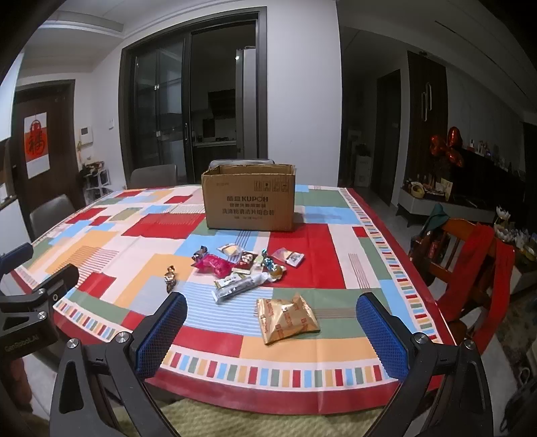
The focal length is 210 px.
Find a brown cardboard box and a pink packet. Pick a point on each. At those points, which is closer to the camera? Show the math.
Brown cardboard box: pixel (248, 202), depth ~ 50.5 cm
Pink packet: pixel (215, 264), depth ~ 38.0 cm
Compare the depths: 38.0 < 50.5
Closer to the camera: pink packet
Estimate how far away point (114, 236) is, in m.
0.526
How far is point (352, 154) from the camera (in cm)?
345.3
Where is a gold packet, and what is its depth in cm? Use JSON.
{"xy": [285, 318], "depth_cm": 26.1}
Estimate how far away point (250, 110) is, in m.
1.592
